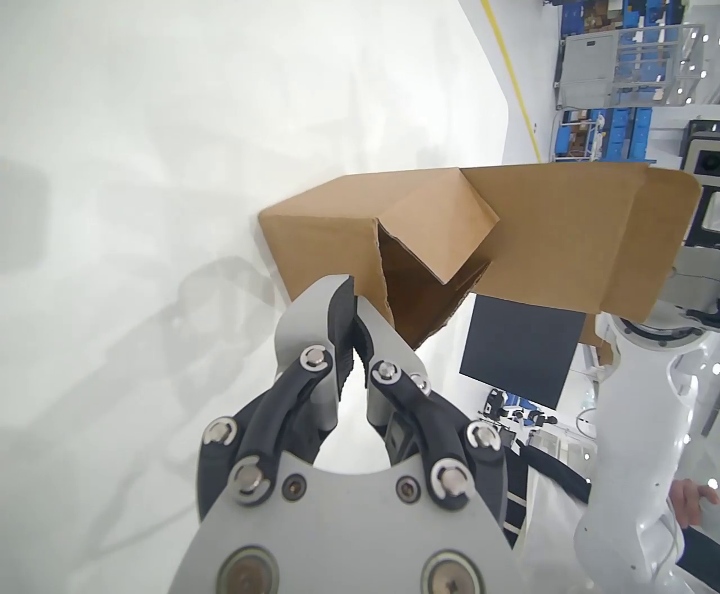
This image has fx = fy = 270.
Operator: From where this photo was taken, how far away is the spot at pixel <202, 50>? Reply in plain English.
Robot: Around 10.8cm.
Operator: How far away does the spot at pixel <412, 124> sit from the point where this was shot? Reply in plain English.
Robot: The camera is 23.8cm from the spot at pixel <412, 124>.
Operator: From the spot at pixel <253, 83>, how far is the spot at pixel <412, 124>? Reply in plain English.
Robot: Estimated: 16.0cm.
